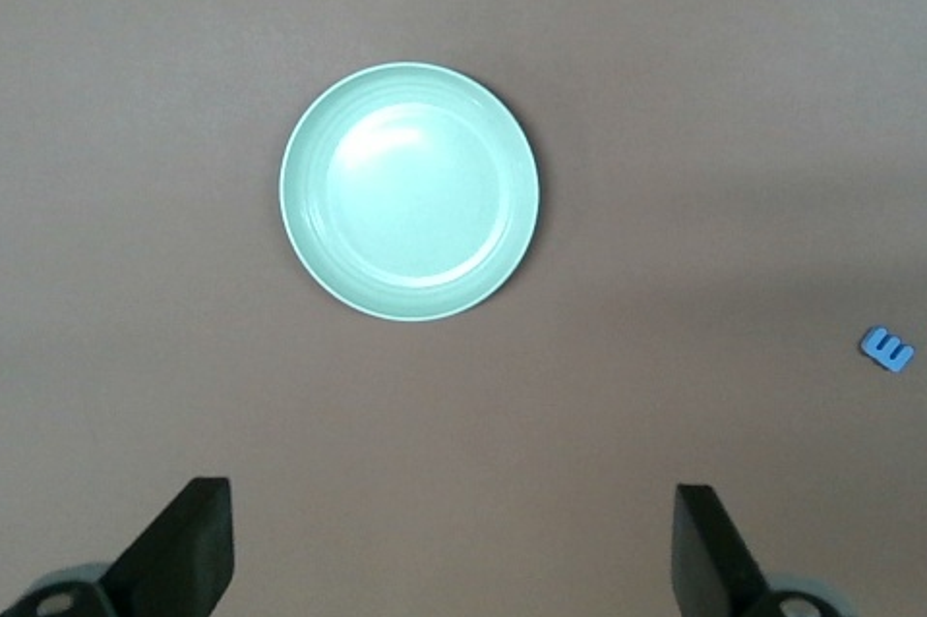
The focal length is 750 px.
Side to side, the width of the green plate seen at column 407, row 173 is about 20 cm.
